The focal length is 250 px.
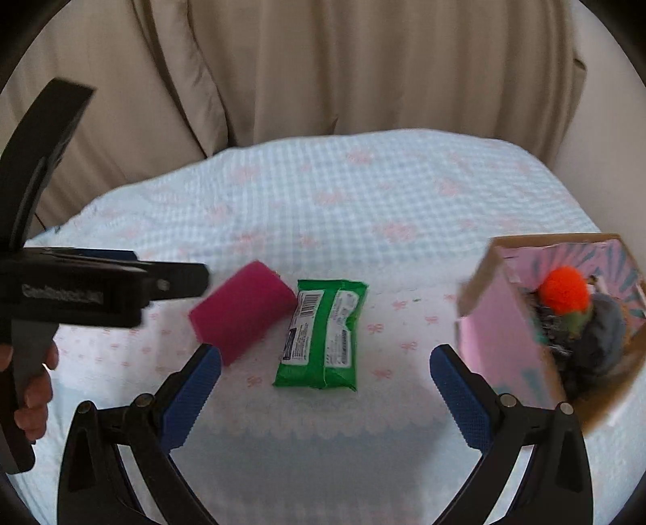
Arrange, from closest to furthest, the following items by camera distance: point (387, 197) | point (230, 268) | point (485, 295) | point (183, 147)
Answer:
point (485, 295) < point (230, 268) < point (387, 197) < point (183, 147)

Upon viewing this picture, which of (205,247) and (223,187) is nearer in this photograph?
(205,247)

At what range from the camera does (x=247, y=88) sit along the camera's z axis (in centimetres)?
46.0

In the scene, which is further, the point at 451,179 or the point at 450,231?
the point at 451,179

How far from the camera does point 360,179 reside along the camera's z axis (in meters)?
0.366

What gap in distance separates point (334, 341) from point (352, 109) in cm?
56.6

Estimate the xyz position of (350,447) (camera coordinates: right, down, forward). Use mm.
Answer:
(22, 141, 164)

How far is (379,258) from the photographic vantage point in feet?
0.925

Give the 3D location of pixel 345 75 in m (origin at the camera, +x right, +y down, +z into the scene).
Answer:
(0.053, -0.475, 0.456)

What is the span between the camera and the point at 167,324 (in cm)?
24.5

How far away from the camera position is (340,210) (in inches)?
13.15

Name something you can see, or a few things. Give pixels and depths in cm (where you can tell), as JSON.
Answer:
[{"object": "sponge", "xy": [242, 309], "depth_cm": 21.5}, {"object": "cloth-covered table", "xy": [363, 202], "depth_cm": 33.9}, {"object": "orange pompom", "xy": [563, 289]}, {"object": "pink cardboard box", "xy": [505, 343], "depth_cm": 13.9}]

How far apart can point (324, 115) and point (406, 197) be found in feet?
1.253

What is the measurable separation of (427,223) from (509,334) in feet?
0.668

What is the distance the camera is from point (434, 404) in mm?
180

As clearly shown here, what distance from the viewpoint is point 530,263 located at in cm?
16.9

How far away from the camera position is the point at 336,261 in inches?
11.12

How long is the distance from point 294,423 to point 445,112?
2.404 feet
